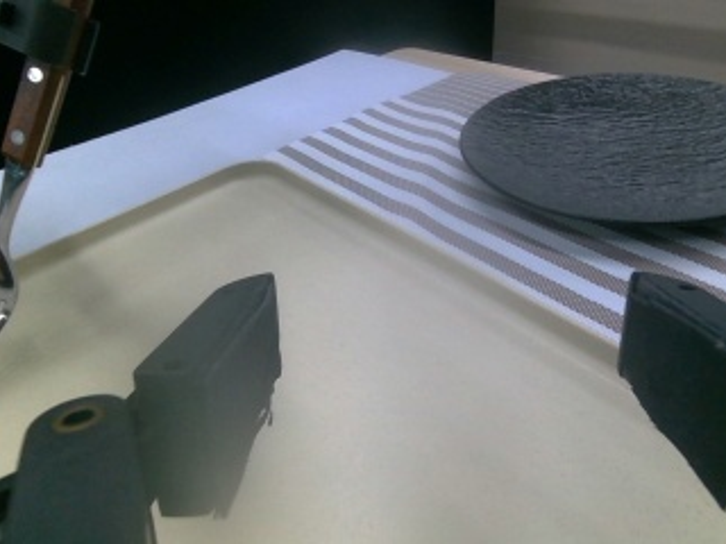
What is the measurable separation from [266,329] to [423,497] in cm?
11.1

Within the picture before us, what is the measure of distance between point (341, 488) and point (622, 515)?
9.3 cm

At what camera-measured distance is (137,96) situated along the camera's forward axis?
762 mm

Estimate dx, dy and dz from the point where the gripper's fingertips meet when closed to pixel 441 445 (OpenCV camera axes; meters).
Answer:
(0.010, 0.057, 0.068)

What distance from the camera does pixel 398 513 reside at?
0.163 meters

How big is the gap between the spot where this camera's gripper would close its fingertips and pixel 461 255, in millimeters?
163

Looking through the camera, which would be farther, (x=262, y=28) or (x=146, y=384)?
(x=262, y=28)

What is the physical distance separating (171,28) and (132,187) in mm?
473

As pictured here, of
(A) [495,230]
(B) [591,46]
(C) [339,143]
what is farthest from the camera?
(B) [591,46]

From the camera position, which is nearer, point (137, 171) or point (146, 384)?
point (146, 384)

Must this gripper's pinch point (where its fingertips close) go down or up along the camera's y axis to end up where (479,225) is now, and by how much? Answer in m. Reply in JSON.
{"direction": "up", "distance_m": 0.034}

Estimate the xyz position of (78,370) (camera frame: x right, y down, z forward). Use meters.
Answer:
(-0.135, 0.047, 0.246)

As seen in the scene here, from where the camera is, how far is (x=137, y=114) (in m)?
0.771

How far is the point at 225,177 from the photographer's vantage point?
373 millimetres

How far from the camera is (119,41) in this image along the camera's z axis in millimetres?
722

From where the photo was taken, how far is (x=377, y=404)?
19.8 centimetres

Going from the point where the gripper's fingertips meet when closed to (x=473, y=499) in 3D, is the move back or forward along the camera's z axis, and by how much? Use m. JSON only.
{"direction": "forward", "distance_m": 0.050}

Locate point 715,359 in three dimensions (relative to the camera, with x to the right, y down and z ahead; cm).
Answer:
(5.2, 1.3, 6.8)

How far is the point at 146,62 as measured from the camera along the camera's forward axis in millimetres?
754

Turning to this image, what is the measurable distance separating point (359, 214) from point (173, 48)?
631mm

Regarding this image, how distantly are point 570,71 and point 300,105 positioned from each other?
1.248 meters

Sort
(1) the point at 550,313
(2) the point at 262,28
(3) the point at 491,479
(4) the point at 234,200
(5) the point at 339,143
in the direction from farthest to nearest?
(2) the point at 262,28
(5) the point at 339,143
(4) the point at 234,200
(1) the point at 550,313
(3) the point at 491,479

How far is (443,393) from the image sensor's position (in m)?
0.197

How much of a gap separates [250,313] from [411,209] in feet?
0.790

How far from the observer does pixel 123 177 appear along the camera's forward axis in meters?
0.426

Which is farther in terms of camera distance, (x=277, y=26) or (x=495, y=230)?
(x=277, y=26)

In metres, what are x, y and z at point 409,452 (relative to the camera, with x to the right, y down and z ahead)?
(0.017, 0.066, 0.179)
